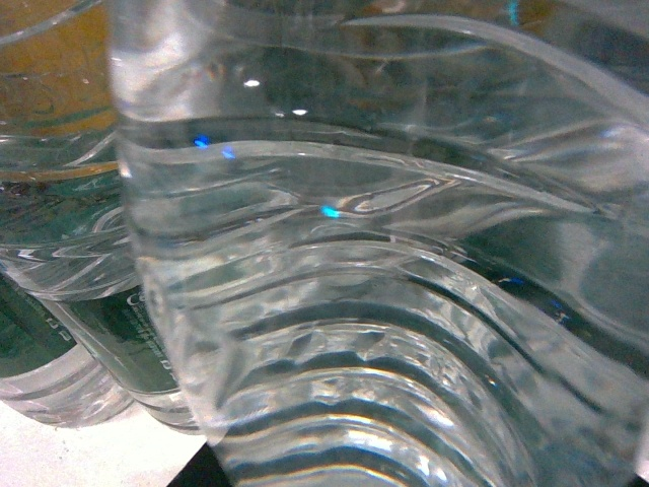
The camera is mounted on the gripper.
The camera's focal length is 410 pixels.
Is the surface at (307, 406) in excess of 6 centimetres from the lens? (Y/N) Y
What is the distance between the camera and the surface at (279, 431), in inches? The surface at (279, 431) has a depth from the camera of 3.4 inches.
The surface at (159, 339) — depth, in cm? The surface at (159, 339) appears at a camera distance of 13.8 centimetres.
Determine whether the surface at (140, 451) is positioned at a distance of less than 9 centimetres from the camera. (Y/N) N
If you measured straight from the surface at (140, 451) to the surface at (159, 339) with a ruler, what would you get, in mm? The straight-line distance between the surface at (140, 451) and the surface at (159, 339) is 102 millimetres.
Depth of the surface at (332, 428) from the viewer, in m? The surface at (332, 428) has a depth from the camera of 0.100 metres.
